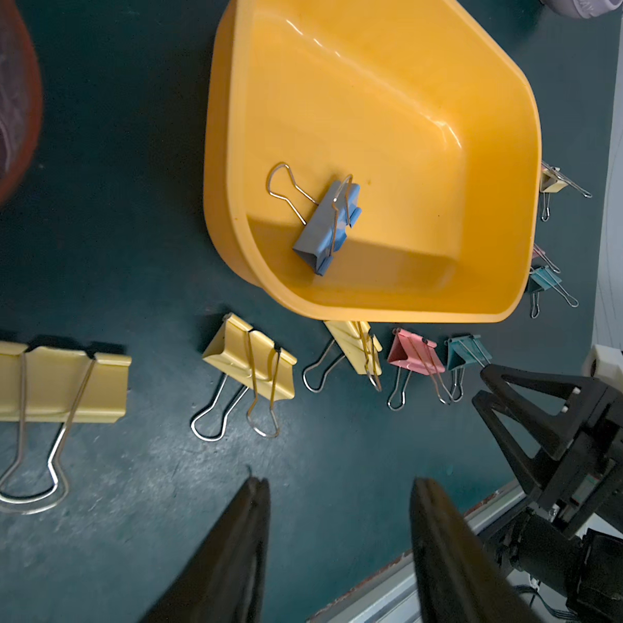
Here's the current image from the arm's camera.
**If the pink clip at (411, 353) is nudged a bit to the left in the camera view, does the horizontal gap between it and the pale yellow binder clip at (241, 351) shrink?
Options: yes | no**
yes

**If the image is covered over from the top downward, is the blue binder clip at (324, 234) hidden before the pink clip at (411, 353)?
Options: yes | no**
yes

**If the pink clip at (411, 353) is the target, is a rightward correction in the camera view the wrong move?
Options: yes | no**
no

